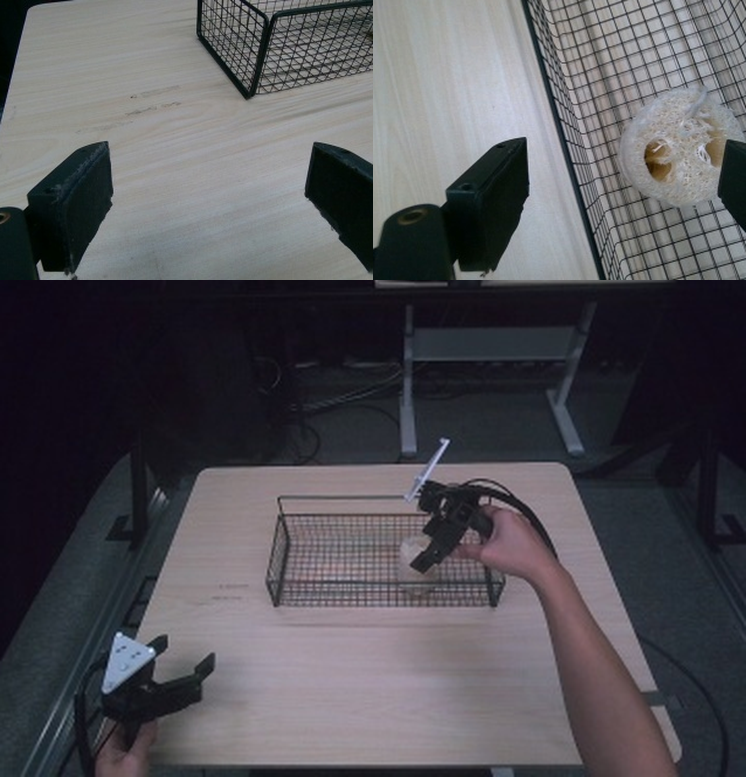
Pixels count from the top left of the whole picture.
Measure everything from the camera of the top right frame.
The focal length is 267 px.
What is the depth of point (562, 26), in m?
0.242
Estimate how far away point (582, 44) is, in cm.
23.7
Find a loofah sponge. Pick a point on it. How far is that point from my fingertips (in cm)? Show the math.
Where the fingertips would meet: at (618, 148), depth ≈ 11.2 cm
Loofah sponge: at (678, 148), depth ≈ 13.9 cm
Forward = object depth - fingertip depth = 13.9 - 11.2 = 2.7 cm
Right of the fingertips ≈ 3.3 cm
Down from the fingertips ≈ 0.2 cm
Total distance = √(forward² + right² + down²) = √(2.7² + 3.3² + 0.2²) = 4.3 cm
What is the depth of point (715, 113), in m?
0.134
